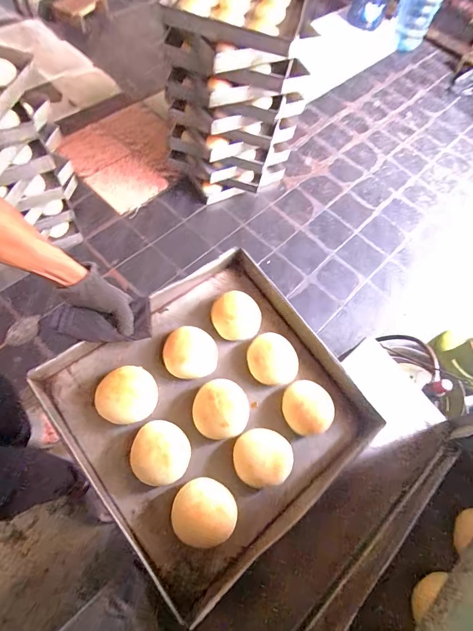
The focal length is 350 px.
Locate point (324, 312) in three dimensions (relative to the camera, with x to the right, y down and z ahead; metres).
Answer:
(0.410, -0.015, 1.636)

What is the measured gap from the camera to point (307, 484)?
64.2 centimetres

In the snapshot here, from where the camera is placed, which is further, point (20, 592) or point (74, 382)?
point (20, 592)

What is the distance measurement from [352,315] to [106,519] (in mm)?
1236

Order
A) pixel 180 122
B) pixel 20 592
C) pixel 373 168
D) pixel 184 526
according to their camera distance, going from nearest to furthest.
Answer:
1. pixel 184 526
2. pixel 20 592
3. pixel 180 122
4. pixel 373 168

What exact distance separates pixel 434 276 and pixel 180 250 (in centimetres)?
131.6

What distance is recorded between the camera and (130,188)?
1802mm

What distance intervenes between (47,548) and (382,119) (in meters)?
2.758

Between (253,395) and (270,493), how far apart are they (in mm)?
177

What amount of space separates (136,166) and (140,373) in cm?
149.9

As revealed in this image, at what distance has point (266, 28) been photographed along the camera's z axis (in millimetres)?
1302

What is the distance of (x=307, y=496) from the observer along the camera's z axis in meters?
0.625

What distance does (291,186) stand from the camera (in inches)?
76.23

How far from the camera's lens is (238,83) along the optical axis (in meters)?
1.284

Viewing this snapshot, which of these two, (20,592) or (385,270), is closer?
(20,592)

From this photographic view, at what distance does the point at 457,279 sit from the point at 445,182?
58.9 cm

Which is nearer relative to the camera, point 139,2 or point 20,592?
point 20,592

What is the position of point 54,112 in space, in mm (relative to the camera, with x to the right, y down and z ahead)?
(-1063, -1185, 2058)

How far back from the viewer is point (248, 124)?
1.481m

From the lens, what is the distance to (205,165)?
168.0cm

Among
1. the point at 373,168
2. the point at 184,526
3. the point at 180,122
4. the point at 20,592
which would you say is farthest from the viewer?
the point at 373,168

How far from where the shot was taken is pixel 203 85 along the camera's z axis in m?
1.309

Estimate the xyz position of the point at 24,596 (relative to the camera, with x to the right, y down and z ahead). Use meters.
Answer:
(-0.624, 0.826, 1.037)
